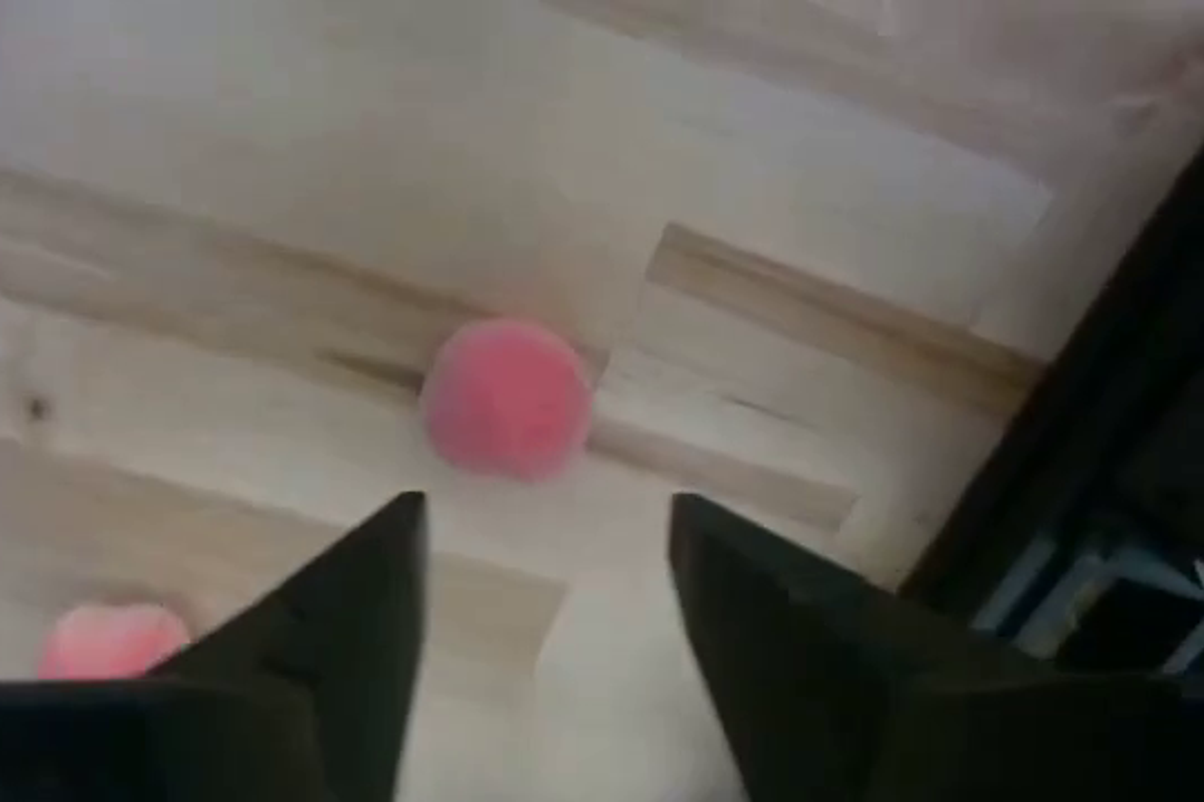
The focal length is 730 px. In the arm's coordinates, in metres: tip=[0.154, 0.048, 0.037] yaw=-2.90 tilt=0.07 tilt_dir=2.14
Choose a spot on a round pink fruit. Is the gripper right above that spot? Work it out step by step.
Round pink fruit: at (508, 401)
Where the gripper would land: (553, 436)
Gap right in the image ≈ -0.008 m
Gap up in the image ≈ 0.007 m
Image right, in the arm's axes = (cos(yaw), sin(yaw)) = (cos(-2.90), sin(-2.90)) = (-0.971, -0.239)
Image up, in the arm's axes = (-sin(yaw), cos(yaw)) = (0.239, -0.971)
Move = gap right × image right + gap up × image up = -0.008 × (-0.971, -0.239) + 0.007 × (0.239, -0.971) = (0.009, -0.005) m
Goal = tip + move = (0.154, 0.048) + (0.009, -0.005) = (0.163, 0.043) m
Length of the move = √(0.009² + (-0.005)²) = 0.010 m
Lined up (within 0.02 m)? 0.010 < 0.02, so yes
